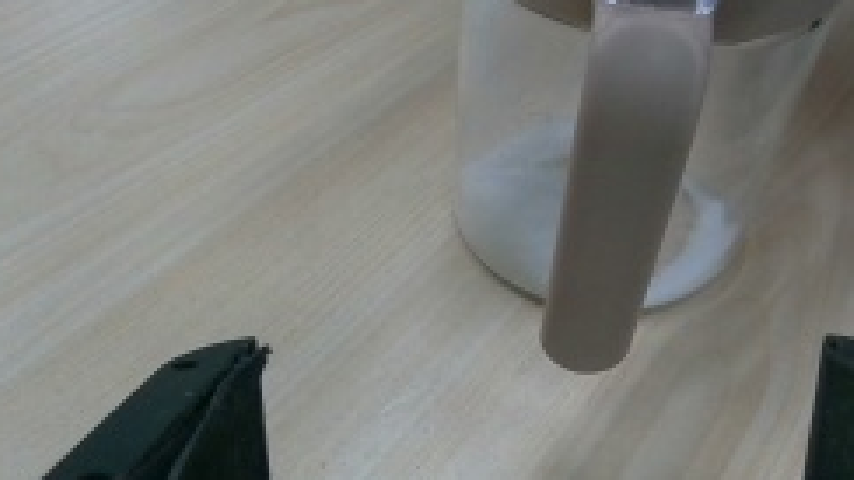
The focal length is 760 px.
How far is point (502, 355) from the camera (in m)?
0.184
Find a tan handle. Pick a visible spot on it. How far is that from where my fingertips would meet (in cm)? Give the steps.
Where the fingertips would meet: at (544, 376), depth ≈ 11.4 cm
Tan handle: at (652, 43), depth ≈ 11.1 cm
Ahead = object depth − fingertip depth = 11.1 − 11.4 = -0.3 cm
Right of the fingertips ≈ 1.6 cm
Down from the fingertips ≈ -4.9 cm
Straight-line distance = √(ahead² + right² + down²) = √((-0.3)² + 1.6² + (-4.9)²) = 5.2 cm
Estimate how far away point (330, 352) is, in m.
0.182
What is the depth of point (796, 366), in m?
0.186
